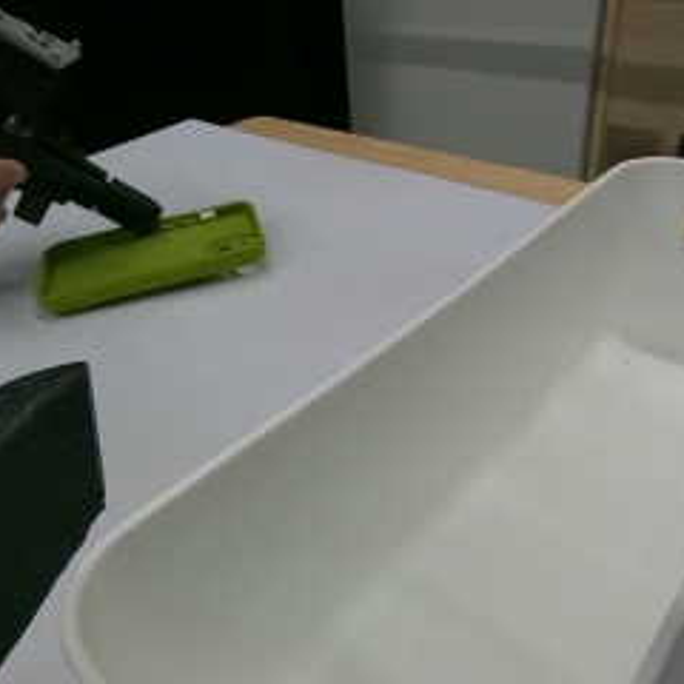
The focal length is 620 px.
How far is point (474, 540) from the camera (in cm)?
22.7
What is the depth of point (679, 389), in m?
0.281
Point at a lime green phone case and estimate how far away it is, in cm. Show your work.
Location: (106, 266)
Edge pixels: (35, 284), (259, 228)
Size in the image = √((259 - 35)² + (284 - 228)²) = 231 px
Real size ≈ 15.0 cm
Depth = focal length × real size / size in the image = 620 × 15.0 / 231 = 40.3 cm
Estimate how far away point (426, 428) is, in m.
0.209
